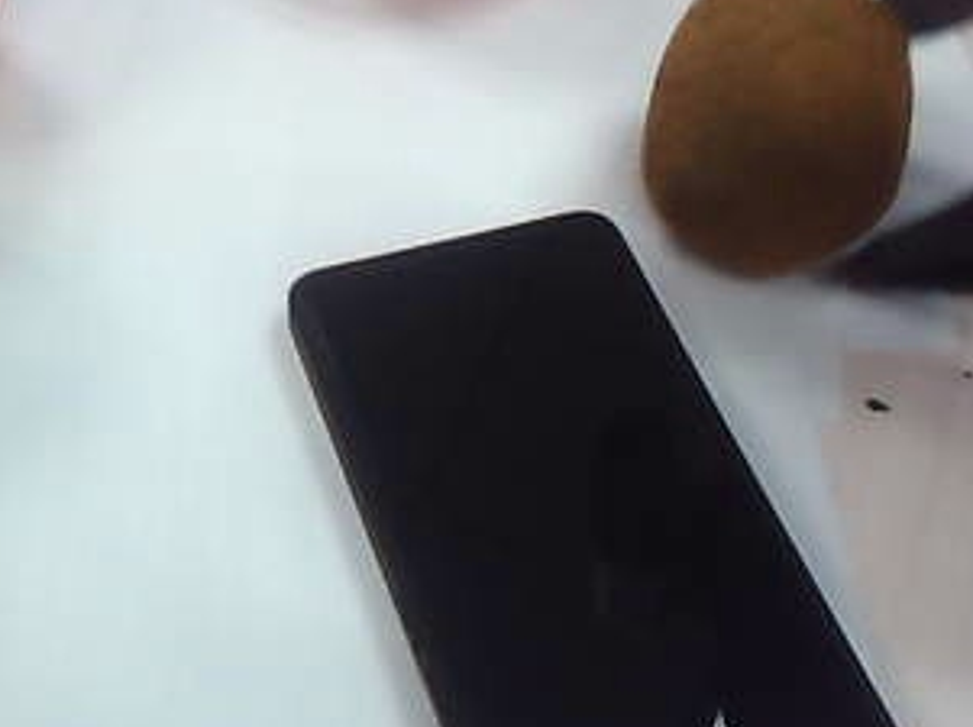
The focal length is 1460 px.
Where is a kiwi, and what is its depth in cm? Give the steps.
Location: (780, 101)
Opposite edges: (648, 122), (909, 122)
Span in the image = 909 − 648 = 261 px
Real span ≈ 5.5 cm
Distance from the camera = focal length × real span ÷ span in the image = 1460 × 5.5 ÷ 261 = 30.8 cm
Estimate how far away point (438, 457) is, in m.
0.31
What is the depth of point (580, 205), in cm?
35.7
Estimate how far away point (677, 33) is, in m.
0.33
